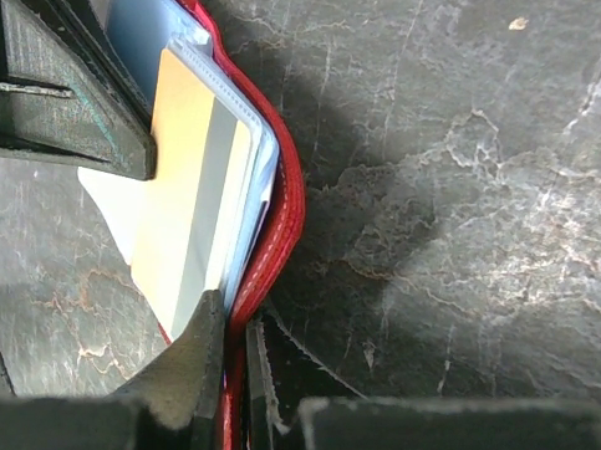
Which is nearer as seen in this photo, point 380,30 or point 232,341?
point 232,341

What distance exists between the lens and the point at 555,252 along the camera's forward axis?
99 mm

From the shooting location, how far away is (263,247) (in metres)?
0.124

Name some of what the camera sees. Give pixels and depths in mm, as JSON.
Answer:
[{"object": "card", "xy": [179, 189], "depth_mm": 156}]

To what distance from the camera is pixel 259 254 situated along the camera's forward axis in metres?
0.125

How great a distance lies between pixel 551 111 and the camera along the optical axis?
0.326 feet

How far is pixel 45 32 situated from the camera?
159mm

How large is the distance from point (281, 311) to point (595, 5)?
9.8cm

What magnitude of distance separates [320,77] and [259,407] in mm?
92

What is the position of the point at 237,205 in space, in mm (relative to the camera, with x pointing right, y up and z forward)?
(-15, 5, 128)

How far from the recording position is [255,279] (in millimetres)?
125

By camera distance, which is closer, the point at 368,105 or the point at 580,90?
the point at 580,90

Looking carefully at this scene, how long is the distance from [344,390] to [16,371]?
1.152ft

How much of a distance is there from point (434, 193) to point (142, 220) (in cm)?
10.6

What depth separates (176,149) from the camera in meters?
0.157

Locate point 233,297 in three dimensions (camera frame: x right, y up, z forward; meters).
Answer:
(-0.016, -0.017, 0.127)

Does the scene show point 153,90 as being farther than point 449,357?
Yes

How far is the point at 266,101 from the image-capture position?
14.1 cm
